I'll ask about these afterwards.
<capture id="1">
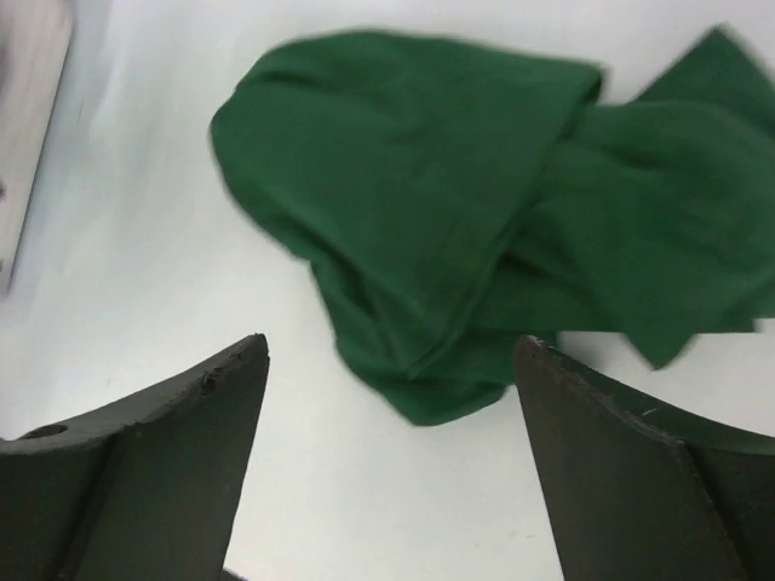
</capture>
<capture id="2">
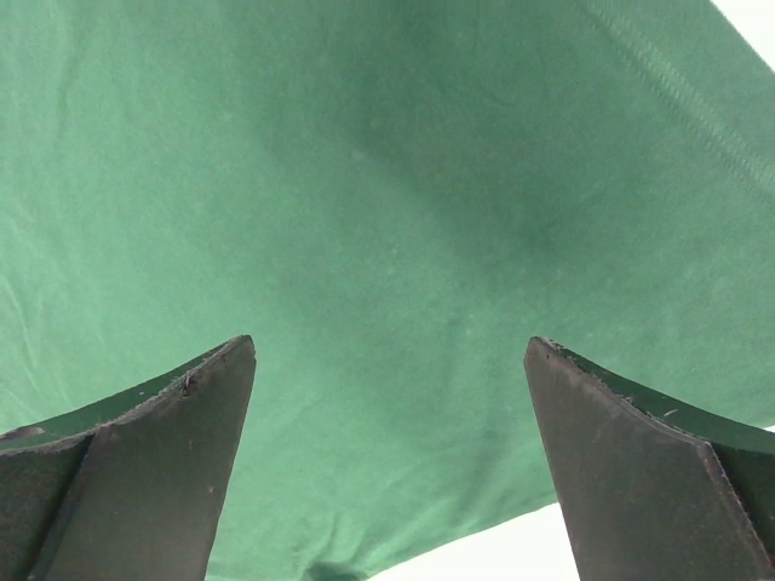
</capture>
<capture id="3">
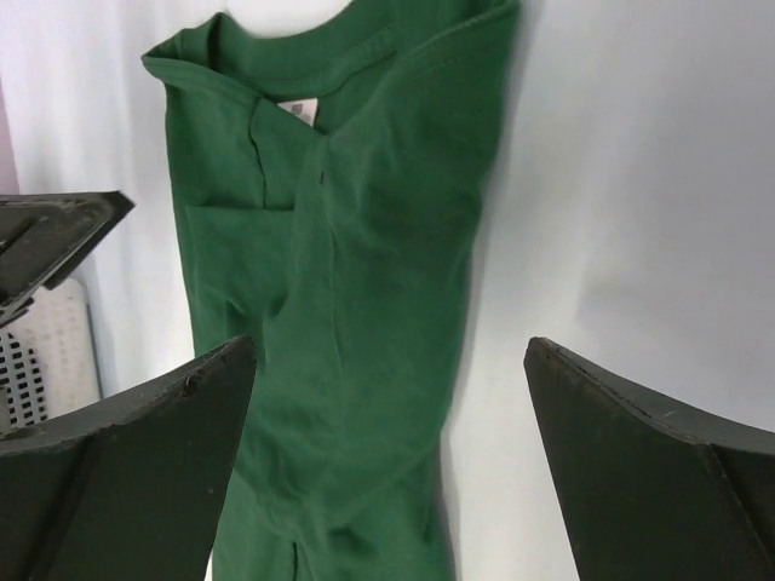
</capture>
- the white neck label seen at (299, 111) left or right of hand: left
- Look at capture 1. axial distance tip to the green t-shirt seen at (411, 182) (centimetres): 14.5
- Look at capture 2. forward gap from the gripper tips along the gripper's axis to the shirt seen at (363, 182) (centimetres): 7.3
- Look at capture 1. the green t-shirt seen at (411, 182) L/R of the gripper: right
